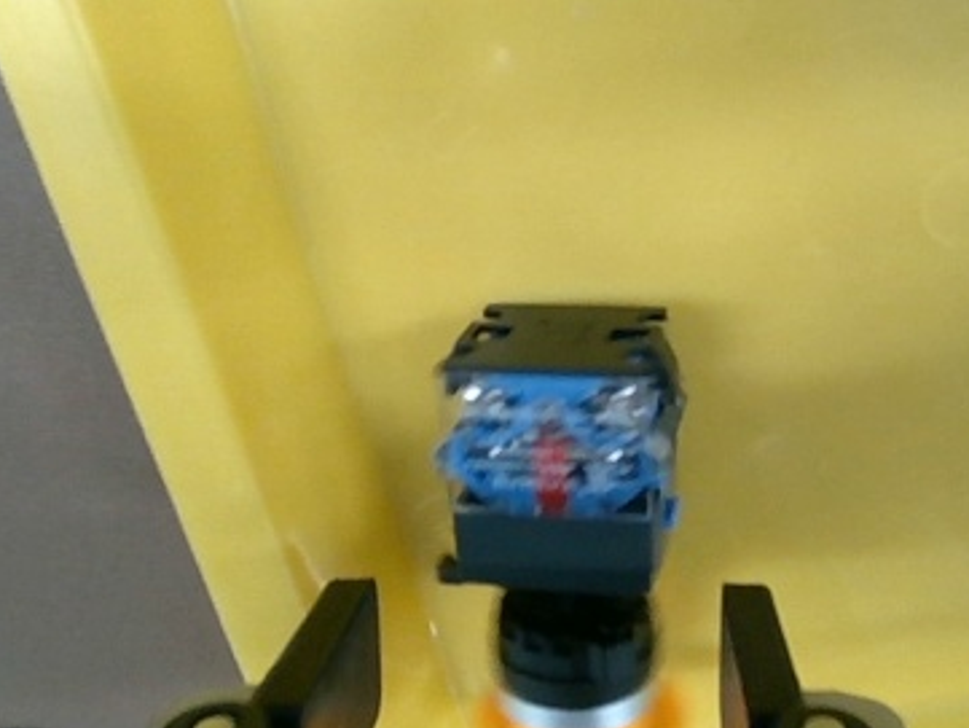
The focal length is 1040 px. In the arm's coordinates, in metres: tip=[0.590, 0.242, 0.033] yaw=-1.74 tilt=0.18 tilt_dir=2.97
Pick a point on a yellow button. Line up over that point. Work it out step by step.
Yellow button: at (559, 501)
Going straight down, the gripper lands at: (558, 608)
Error right in the picture ≈ 0.002 m
Error up in the picture ≈ 0.021 m
Picture right, in the arm's axes = (cos(yaw), sin(yaw)) = (cos(-1.74), sin(-1.74)) = (-0.168, -0.986)
Picture up, in the arm's axes = (-sin(yaw), cos(yaw)) = (0.986, -0.168)
Move = error right * picture right + error up * picture up = 0.002 * (-0.168, -0.986) + 0.021 * (0.986, -0.168) = (0.020, -0.006) m
Goal = tip + move = (0.590, 0.242) + (0.020, -0.006) = (0.610, 0.236) m
Distance to move = sqrt(0.020^2 + (-0.006)^2) = 0.021 m
Already lined up (within 0.02 m)? 0.021 >= 0.02, so no
